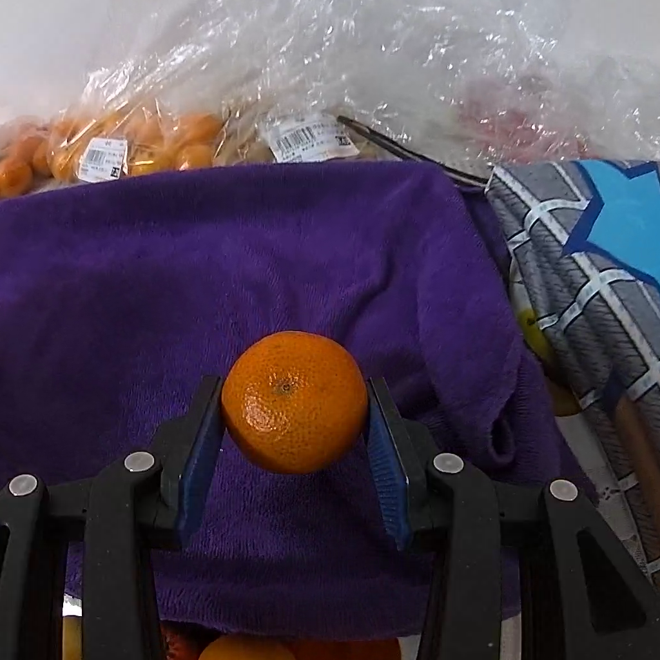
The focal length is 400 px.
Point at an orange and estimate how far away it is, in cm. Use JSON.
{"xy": [294, 399], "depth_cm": 9.8}
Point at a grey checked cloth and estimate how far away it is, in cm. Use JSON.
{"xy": [610, 317], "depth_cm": 11.3}
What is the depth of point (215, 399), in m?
0.103
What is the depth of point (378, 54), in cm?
25.3
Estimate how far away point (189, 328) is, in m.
0.183
